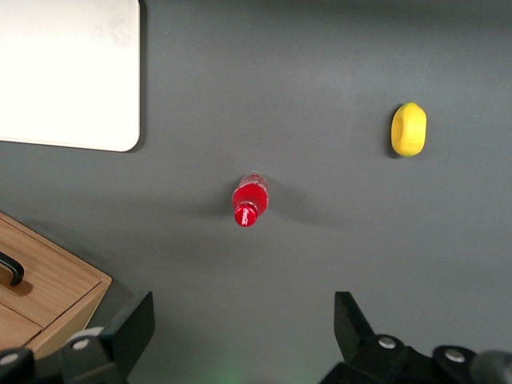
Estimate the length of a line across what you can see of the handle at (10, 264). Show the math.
Actual size: about 4.7 cm
Edges: (6, 255), (19, 282)
Apparent size = sqrt((19 - 6)^2 + (282 - 255)^2) = 30 px
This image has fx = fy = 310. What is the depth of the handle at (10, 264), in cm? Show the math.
Distance from the camera = focal length * actual size / apparent size = 310 * 4.7 / 30 = 48.6 cm
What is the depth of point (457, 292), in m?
0.591
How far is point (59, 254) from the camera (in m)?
0.585
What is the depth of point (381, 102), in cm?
52.0
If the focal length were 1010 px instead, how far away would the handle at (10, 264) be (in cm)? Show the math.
Distance from the camera = focal length * actual size / apparent size = 1010 * 4.7 / 30 = 158.2 cm
